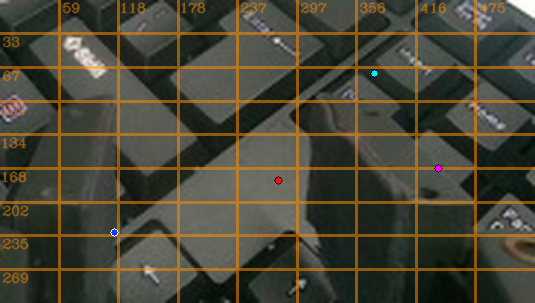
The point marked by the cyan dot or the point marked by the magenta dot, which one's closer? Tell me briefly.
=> That's the point marked by the magenta dot.
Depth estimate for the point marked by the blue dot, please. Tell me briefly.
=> Maybe 89 millimetres.
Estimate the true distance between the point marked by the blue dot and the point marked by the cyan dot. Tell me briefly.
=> Roughly 79 millimetres in a straight line.
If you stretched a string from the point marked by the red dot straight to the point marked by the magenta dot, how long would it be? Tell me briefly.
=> roughly 56 millimetres
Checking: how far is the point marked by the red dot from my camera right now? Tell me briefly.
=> Estimated at 133 millimetres.
